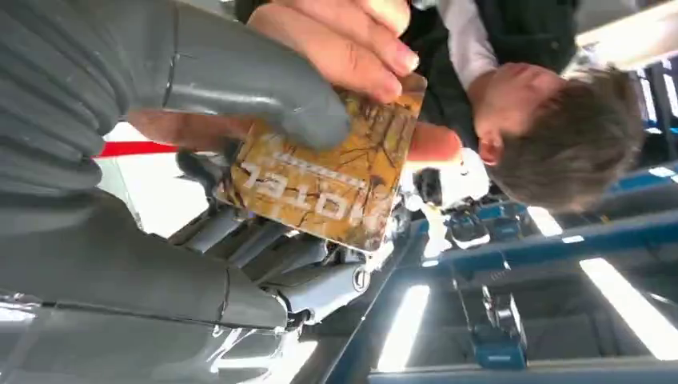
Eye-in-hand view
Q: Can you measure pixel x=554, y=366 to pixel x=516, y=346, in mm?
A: 328 millimetres
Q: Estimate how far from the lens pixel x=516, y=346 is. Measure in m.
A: 1.813 metres
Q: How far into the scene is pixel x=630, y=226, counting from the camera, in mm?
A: 3177 millimetres
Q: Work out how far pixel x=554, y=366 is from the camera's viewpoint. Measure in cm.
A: 191.6 centimetres
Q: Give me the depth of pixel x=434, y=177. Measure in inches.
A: 74.4 inches
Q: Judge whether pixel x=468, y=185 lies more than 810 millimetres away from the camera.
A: Yes
